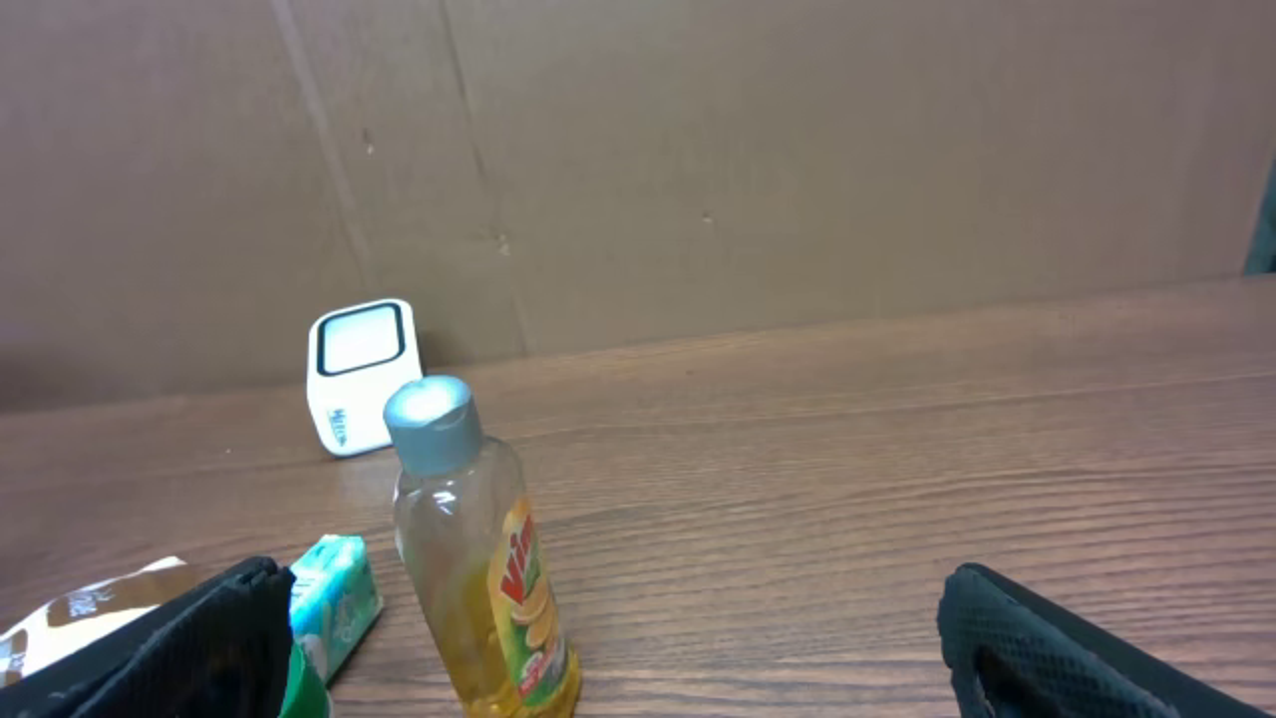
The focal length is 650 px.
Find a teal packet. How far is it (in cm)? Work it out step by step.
Pixel: (333, 609)
Endpoints: (315, 545), (348, 653)
Span in pixels = sqrt((348 - 315)**2 + (653 - 545)**2) = 113 px
Actual span ~ 5.8 cm
Depth = focal length * actual span / span in pixels = 650 * 5.8 / 113 = 33.4 cm
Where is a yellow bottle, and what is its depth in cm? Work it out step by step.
Pixel: (467, 541)
Endpoints: (410, 573), (536, 535)
Span in pixels = sqrt((536 - 410)**2 + (573 - 535)**2) = 132 px
Actual span ~ 4.8 cm
Depth = focal length * actual span / span in pixels = 650 * 4.8 / 132 = 23.6 cm
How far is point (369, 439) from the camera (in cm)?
52.5
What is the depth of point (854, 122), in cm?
54.7
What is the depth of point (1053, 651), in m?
0.071
